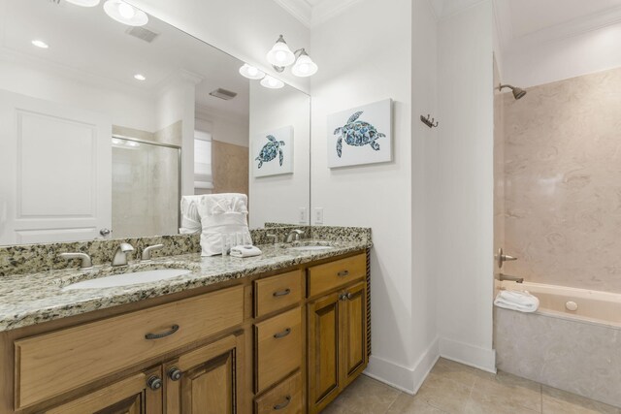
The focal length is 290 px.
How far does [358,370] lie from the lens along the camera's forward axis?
177 cm

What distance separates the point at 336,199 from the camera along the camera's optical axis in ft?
7.06

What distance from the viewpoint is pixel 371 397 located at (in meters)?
1.74

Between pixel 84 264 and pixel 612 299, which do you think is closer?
pixel 84 264

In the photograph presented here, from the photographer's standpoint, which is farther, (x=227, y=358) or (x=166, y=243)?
(x=166, y=243)

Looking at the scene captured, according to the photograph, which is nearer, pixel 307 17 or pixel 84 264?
pixel 84 264

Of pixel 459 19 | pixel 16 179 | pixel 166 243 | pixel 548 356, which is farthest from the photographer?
pixel 459 19

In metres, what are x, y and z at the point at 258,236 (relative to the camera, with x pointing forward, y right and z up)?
(1.94, -0.35, -0.20)

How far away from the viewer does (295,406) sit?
4.37 ft

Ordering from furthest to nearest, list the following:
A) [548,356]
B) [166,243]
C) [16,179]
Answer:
[548,356]
[166,243]
[16,179]

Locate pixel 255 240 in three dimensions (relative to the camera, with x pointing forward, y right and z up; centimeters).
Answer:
(192, -37, -23)

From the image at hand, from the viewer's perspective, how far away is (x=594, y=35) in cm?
245

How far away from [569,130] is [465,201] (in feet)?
4.33

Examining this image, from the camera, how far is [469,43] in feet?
7.07

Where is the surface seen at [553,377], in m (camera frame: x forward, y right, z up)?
(1.83, 1.56, -1.09)

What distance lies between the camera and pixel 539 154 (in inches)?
104

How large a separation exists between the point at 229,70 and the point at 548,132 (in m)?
2.80

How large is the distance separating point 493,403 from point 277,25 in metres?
2.83

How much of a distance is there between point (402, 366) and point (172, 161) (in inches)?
72.7

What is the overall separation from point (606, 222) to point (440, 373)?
6.27ft

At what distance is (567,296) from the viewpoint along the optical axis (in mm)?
2408

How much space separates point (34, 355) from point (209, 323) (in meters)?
0.44

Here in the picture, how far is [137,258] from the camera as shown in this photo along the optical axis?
1.33 metres
